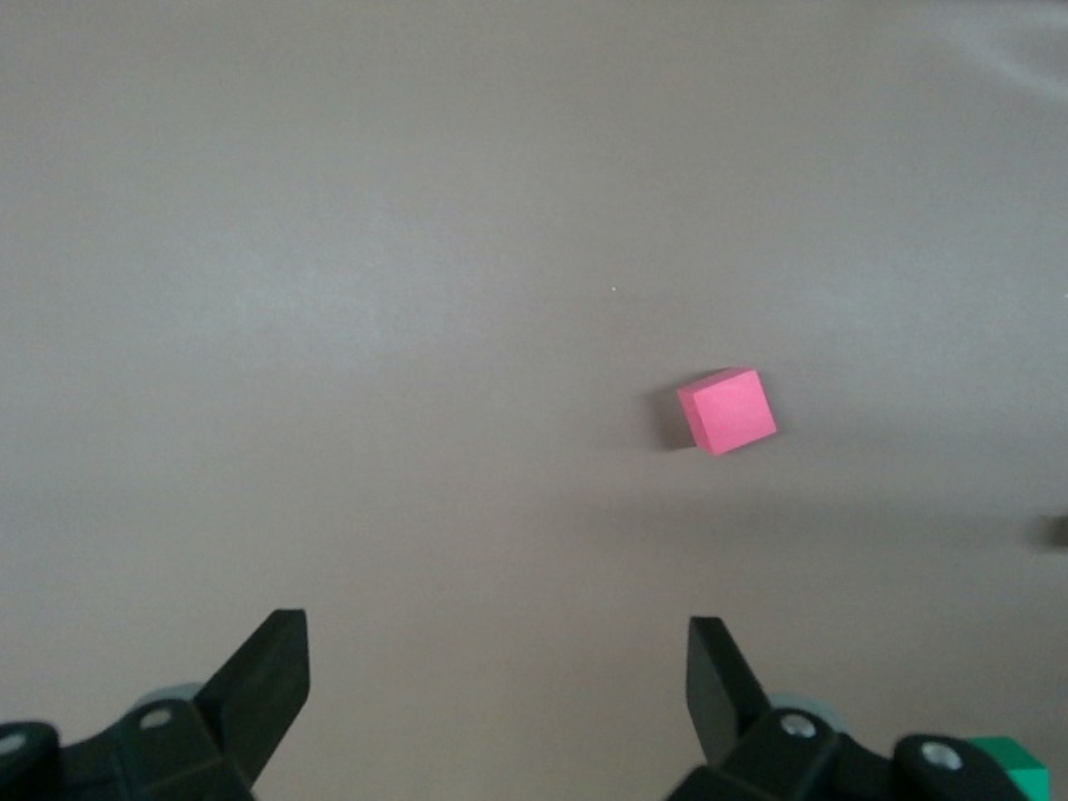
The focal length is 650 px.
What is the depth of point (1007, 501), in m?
0.631
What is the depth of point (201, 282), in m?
0.608
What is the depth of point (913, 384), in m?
0.620
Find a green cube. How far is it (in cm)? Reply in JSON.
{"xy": [1028, 775], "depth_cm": 60.1}
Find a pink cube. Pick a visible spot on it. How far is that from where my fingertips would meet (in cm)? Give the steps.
Where the fingertips would meet: pixel (498, 652), depth ≈ 16.4 cm
Pink cube: pixel (725, 404), depth ≈ 56.1 cm
Ahead = object depth − fingertip depth = 56.1 − 16.4 = 39.7 cm
Right of the fingertips ≈ 17.1 cm
Down from the fingertips ≈ -6.5 cm
Distance = √(ahead² + right² + down²) = √(39.7² + 17.1² + (-6.5)²) = 43.7 cm
